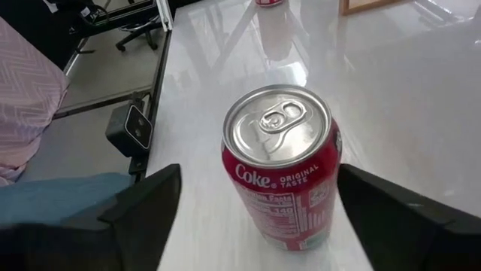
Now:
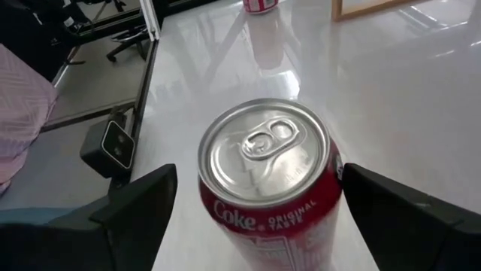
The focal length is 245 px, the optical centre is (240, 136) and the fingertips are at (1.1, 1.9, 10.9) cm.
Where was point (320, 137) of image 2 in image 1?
[323, 116]
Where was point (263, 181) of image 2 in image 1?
[276, 149]
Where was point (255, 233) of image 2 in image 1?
[268, 190]
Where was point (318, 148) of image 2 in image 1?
[321, 125]
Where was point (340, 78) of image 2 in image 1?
[347, 70]
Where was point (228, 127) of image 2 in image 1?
[247, 107]
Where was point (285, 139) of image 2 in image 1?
[295, 117]
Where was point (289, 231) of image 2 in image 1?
[296, 189]
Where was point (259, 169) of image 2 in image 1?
[273, 140]
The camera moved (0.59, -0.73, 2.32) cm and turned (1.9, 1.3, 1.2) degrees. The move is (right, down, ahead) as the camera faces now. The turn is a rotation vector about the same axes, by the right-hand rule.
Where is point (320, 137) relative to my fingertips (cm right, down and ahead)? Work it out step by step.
Match in image 1: (323, 116)
Lens distortion: small, but there's too little parallax to triangulate reliably
Depth ≈ 9.8 cm
Right of the camera = (x - centre x) × depth / focal length = (320 - 240) × 9.8 / 245 = 3.2 cm
Down from the camera = (y - centre y) × depth / focal length = (137 - 136) × 9.8 / 245 = 0.0 cm
Offset = (right, down, depth) - fingertips = (3.2, 0.0, 9.8) - (1.1, 1.9, 10.9) = (2.1, -1.9, -1.1) cm
Between the fingers? no
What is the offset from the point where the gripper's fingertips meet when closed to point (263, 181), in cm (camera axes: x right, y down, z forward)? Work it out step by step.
Match in image 1: (276, 149)
Lens distortion: small
Without the rotation = (276, 149) rotated by (-1.9, -1.3, -1.2) degrees = (271, 156)
Parallax in y = 156 - 181 = -25 px
Pixels from centre = 156 - 136 = 20 px
Depth = (focal length × move down - pixels from centre × move ahead) / parallax = (245 × (-0.73) - 20 × 2.32) / (-25) = (-178.85 - 46.4) / (-25) = -225.25 / (-25) = 9.0 cm
Right of the camera = (x - centre x) × depth / focal length = (263 - 240) × 9.0 / 245 = 0.8 cm
Down from the camera = (y - centre y) × depth / focal length = (181 - 136) × 9.0 / 245 = 1.7 cm
Offset = (right, down, depth) - fingertips = (0.8, 1.7, 9.0) - (1.1, 1.9, 10.9) = (-0.3, -0.2, -1.9) cm
Between the fingers? yes
